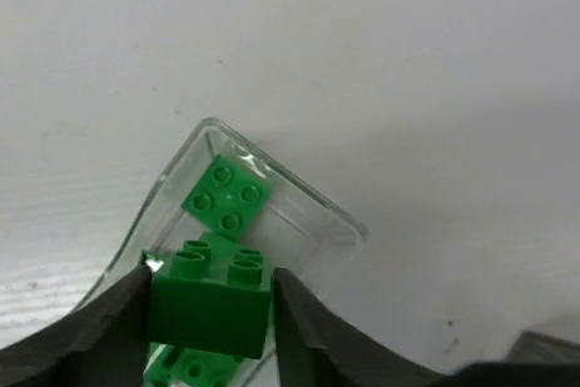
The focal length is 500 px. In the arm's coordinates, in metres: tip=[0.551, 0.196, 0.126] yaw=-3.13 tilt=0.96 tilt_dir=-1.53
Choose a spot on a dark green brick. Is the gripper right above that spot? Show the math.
Dark green brick: at (206, 320)
Going straight down, the gripper lands at: (211, 280)
Offset right in the image ~ 0.000 m
Offset up in the image ~ -0.010 m
Image right, in the arm's axes = (cos(yaw), sin(yaw)) = (cos(-3.13), sin(-3.13)) = (-1.000, -0.012)
Image up, in the arm's axes = (-sin(yaw), cos(yaw)) = (0.012, -1.000)
Move = offset right * image right + offset up * image up = 0.000 * (-1.000, -0.012) + (-0.010) * (0.012, -1.000) = (0.000, 0.010) m
Target = tip + move = (0.551, 0.196) + (0.000, 0.010) = (0.551, 0.206) m
Distance to move = sqrt(0.000**2 + 0.010**2) = 0.010 m
Lined up (within 0.02 m)? 0.010 < 0.02, so yes
